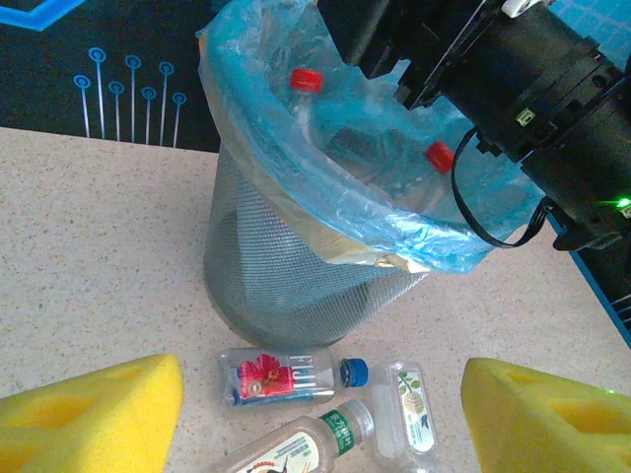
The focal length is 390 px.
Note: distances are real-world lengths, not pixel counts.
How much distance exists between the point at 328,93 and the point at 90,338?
13.41 inches

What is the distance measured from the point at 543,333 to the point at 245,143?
23.73 inches

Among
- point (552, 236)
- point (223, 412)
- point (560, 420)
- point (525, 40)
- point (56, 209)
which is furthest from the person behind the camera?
point (552, 236)

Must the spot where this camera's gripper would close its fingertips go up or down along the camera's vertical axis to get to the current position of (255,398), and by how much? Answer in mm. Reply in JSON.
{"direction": "down", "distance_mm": 116}

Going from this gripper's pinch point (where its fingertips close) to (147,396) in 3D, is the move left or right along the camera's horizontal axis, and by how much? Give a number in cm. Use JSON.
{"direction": "left", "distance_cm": 3.5}

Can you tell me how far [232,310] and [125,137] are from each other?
11.99 inches

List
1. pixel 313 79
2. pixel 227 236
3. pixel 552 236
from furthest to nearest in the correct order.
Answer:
pixel 552 236 > pixel 313 79 > pixel 227 236

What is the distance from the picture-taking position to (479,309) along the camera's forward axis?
0.591 m

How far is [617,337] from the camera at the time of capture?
0.673 m

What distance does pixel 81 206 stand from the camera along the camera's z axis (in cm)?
45.4

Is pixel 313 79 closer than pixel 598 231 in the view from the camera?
No

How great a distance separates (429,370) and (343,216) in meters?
0.365

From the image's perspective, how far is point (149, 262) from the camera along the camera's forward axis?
445 millimetres

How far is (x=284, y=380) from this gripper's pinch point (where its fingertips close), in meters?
0.294

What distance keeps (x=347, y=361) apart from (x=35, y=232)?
0.371 metres

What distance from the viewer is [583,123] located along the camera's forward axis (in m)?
0.161

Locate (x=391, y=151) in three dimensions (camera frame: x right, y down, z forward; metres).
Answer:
(0.077, -0.085, 0.386)

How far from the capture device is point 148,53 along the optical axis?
1.450ft

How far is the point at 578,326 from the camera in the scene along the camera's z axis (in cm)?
65.3

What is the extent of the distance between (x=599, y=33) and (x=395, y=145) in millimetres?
410

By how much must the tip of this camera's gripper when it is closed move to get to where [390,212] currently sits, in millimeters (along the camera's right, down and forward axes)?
(40, -47, 116)

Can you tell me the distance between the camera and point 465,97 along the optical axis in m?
0.188

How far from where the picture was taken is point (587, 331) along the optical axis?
25.77 inches

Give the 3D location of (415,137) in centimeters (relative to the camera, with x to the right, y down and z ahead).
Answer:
(9.8, -9.6, 37.3)

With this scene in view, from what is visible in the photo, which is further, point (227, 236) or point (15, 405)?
point (227, 236)

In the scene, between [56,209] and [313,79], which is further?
[56,209]

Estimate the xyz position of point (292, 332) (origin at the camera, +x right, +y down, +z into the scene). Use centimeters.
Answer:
(-2.3, 9.5, 37.8)
